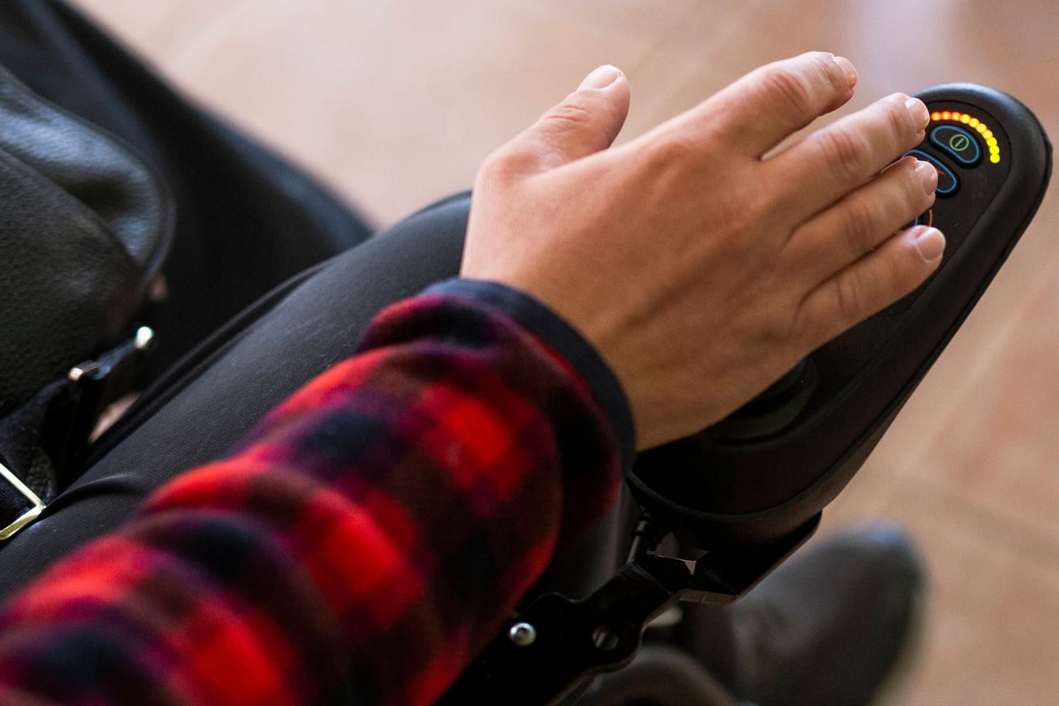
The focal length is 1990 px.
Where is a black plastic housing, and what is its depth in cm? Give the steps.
Position in the image: (857, 362)
Edge pixels: (698, 544), (1043, 130)
Span in the image = sqrt((1043 - 698)^2 + (544 - 130)^2) = 539 px
Actual span ≈ 17.5 cm
Depth = focal length * actual span / span in the image = 1990 * 17.5 / 539 = 64.6 cm
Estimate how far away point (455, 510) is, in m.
0.566
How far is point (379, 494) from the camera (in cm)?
55.9
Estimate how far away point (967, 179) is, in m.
0.675
